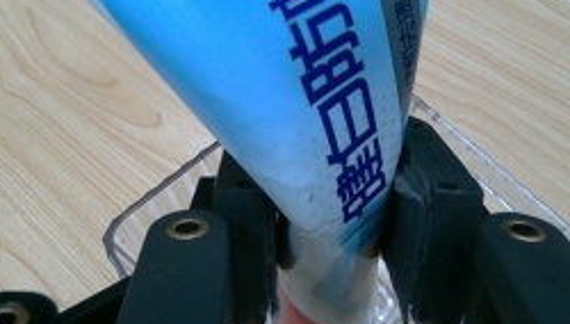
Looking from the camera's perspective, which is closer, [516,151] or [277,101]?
[277,101]

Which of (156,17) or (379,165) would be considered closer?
(156,17)

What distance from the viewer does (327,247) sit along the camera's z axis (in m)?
0.08

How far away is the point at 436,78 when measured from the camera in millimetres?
285

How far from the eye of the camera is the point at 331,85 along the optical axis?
0.07 metres

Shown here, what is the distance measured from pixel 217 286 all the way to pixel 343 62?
0.111ft

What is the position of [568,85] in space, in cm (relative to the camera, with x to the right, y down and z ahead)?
(16.3, -4.4, 28.0)

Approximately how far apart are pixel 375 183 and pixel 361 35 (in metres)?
0.03

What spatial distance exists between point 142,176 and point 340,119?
0.20 meters

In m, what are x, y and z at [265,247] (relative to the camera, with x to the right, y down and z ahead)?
(-0.003, 0.013, 0.080)

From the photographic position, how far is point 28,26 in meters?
0.32

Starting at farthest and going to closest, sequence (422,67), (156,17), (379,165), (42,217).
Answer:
(422,67) > (42,217) > (379,165) > (156,17)

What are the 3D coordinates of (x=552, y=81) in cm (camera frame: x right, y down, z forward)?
(15.4, -4.7, 28.2)

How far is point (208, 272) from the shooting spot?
0.211 ft

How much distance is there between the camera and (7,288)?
0.23 m

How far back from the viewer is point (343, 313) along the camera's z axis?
9.4 cm

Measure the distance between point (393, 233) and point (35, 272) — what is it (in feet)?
0.68

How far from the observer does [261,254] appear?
0.262 ft

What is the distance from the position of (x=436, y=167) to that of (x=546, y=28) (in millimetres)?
272

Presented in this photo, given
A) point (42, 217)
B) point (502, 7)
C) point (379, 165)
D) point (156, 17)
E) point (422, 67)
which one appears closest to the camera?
point (156, 17)

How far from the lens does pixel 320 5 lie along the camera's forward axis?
6.4cm
